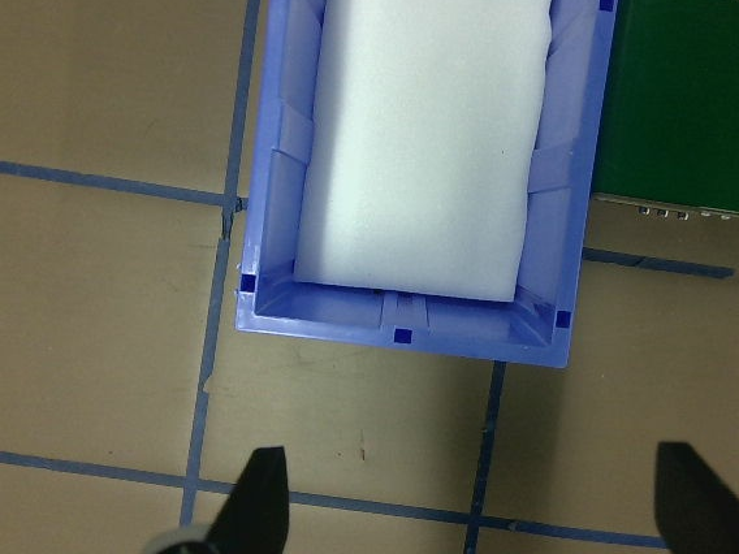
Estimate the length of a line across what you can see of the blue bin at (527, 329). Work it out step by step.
Physical span ≈ 19.5 cm
Opposite edges: (259, 111), (593, 150)
Span in pixels = sqrt((593 - 259)^2 + (150 - 111)^2) = 336 px
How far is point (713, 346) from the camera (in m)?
0.498
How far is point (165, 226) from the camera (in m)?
0.483
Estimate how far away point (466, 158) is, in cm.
45.1
